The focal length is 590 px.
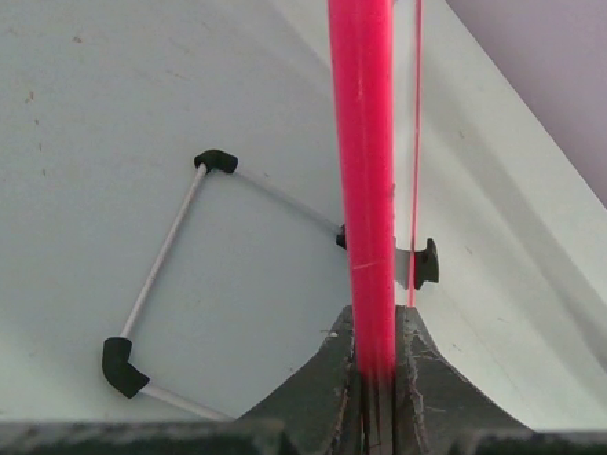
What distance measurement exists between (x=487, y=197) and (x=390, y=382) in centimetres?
47.4

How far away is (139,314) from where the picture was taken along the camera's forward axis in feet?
0.911

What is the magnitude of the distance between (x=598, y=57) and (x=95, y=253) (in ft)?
2.228

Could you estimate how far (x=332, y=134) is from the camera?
44.8 centimetres

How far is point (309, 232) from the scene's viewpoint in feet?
1.218

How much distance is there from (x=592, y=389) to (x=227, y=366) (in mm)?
335

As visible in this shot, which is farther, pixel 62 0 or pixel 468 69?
pixel 468 69

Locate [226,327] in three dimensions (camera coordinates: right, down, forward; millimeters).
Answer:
(-37, 49, 298)

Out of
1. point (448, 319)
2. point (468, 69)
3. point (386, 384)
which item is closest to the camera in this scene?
point (386, 384)

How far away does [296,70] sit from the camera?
0.468 meters

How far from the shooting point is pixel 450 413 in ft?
0.253

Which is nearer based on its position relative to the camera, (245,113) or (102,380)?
(102,380)

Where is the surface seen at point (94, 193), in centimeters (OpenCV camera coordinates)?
(-9.9, -1.6, 30.1)

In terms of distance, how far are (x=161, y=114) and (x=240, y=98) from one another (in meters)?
0.068

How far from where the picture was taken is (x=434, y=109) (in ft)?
1.906

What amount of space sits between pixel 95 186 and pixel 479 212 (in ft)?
1.092

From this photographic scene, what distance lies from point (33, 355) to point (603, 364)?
456 mm

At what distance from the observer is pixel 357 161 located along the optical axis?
0.073 metres

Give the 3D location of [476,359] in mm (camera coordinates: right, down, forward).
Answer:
(120, 92, 397)

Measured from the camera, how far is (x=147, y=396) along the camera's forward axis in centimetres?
25.8

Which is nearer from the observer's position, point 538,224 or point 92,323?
point 92,323

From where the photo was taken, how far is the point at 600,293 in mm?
574

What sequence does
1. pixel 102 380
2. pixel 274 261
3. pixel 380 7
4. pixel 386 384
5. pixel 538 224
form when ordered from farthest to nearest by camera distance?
pixel 538 224 > pixel 274 261 > pixel 102 380 > pixel 386 384 > pixel 380 7
